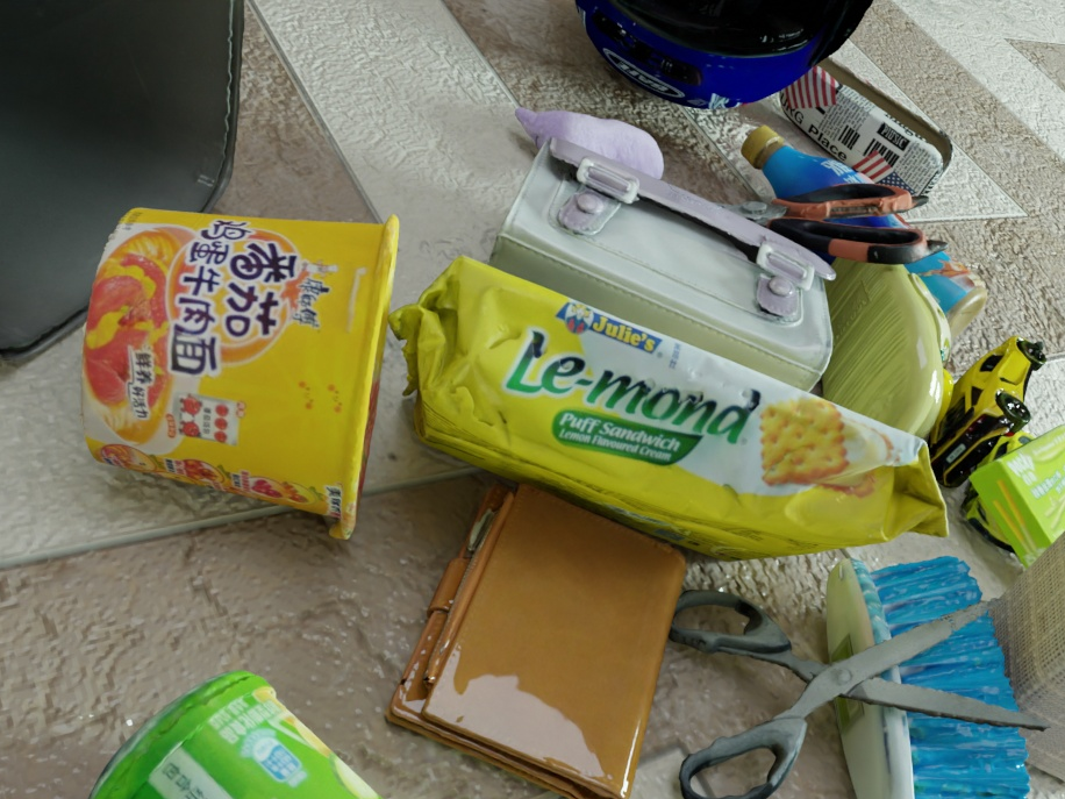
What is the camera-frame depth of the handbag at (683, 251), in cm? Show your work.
Opposite edges: (510, 205), (832, 337)
Real size across the line of sight ≈ 20.9 cm
Size in the image = √((832 − 510)² + (337 − 205)²) = 348 px
Focal length ≈ 1070 px
Depth = focal length × real size ÷ size in the image = 1070 × 20.9 ÷ 348 = 64.3 cm
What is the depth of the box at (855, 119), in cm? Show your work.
Opposite edges: (794, 83), (940, 179)
Real size across the line of sight ≈ 15.2 cm
Size in the image = √((940 − 794)² + (179 − 83)²) = 175 px
Depth = focal length × real size ÷ size in the image = 1070 × 15.2 ÷ 175 = 92.9 cm
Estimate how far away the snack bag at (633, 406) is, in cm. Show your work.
Opposite edges: (390, 314), (947, 533)
Real size across the line of sight ≈ 28.1 cm
Size in the image = √((947 − 390)² + (533 − 314)²) = 599 px
Depth = focal length × real size ÷ size in the image = 1070 × 28.1 ÷ 599 = 50.2 cm
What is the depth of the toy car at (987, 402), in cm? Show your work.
Opposite edges: (931, 460), (1046, 355)
Real size across the line of sight ≈ 10.2 cm
Size in the image = √((1046 − 931)² + (460 − 355)²) = 156 px
Depth = focal length × real size ÷ size in the image = 1070 × 10.2 ÷ 156 = 70.0 cm
